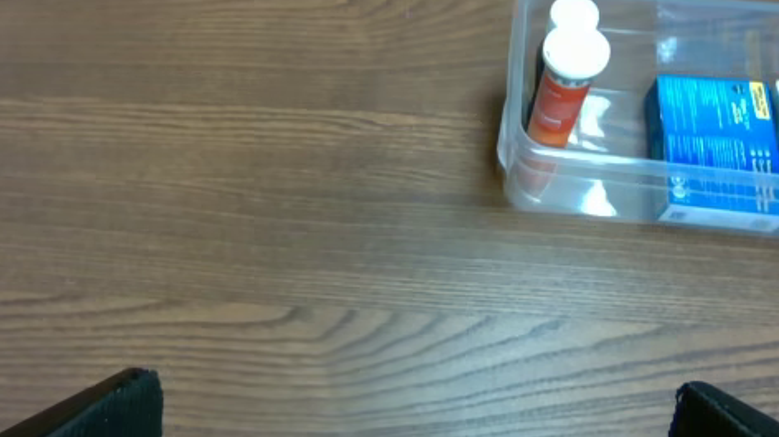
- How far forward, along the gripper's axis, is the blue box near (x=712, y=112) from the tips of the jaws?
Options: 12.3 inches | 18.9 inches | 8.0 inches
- 12.3 inches
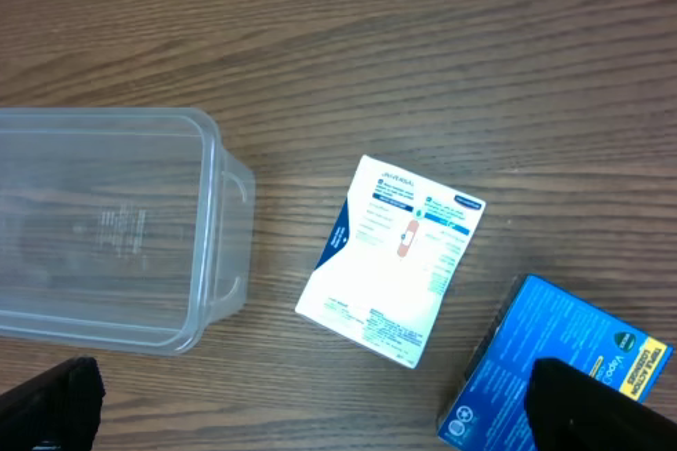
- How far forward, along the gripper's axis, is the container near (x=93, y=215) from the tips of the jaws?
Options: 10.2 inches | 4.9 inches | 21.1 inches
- 10.2 inches
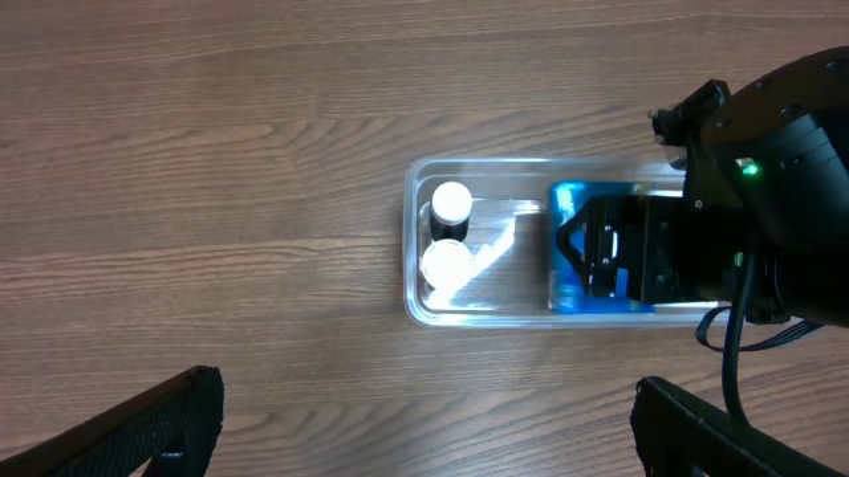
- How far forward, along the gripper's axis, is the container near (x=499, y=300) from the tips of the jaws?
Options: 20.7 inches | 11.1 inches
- 11.1 inches
